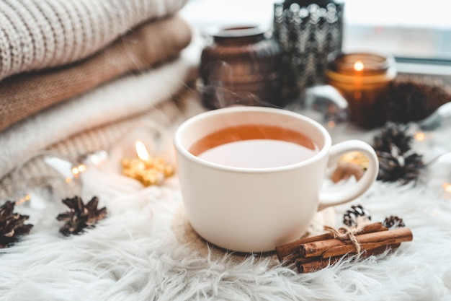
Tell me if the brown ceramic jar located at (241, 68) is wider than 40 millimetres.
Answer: yep
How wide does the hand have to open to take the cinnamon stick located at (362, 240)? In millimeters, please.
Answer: 10 millimetres
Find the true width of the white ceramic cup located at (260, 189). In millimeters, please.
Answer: 98 millimetres
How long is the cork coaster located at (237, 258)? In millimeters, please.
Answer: 115 millimetres
